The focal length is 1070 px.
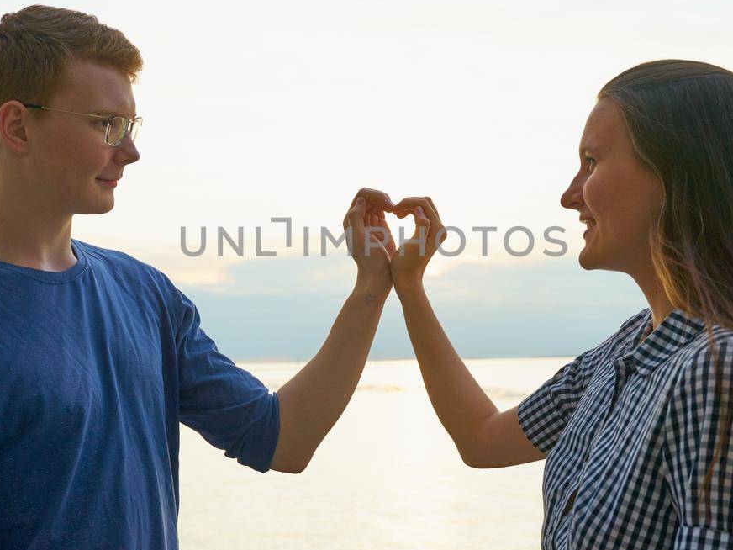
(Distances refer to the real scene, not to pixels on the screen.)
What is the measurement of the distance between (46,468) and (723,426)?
141cm

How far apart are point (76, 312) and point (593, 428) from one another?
1.23 metres

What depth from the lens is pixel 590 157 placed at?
2.38m

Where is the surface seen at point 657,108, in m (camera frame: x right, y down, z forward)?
(0.61, -0.35, 2.21)

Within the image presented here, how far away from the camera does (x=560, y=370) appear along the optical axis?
2.90 meters

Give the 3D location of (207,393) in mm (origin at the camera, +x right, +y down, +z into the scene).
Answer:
(-434, 324, 2939)

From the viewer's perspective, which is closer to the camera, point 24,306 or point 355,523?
point 24,306

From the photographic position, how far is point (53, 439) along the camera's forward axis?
2357 mm

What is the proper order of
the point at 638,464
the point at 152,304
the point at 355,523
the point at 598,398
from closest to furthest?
1. the point at 638,464
2. the point at 598,398
3. the point at 152,304
4. the point at 355,523

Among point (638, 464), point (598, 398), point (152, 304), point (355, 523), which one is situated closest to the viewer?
point (638, 464)

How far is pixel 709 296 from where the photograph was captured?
6.57ft

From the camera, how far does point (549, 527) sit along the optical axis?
219cm

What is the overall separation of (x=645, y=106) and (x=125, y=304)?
138 centimetres

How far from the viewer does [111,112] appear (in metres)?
2.68

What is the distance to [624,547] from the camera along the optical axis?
192cm

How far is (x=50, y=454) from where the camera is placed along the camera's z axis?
2.35 m

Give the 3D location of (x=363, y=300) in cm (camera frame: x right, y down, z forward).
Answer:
(-1, 8, 323)

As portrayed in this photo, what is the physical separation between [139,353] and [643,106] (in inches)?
52.9

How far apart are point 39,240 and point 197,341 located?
1.91 ft

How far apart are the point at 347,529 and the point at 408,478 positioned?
176 inches

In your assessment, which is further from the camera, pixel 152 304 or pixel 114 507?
pixel 152 304

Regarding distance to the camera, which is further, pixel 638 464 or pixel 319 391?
pixel 319 391

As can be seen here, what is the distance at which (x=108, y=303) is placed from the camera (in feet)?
8.79
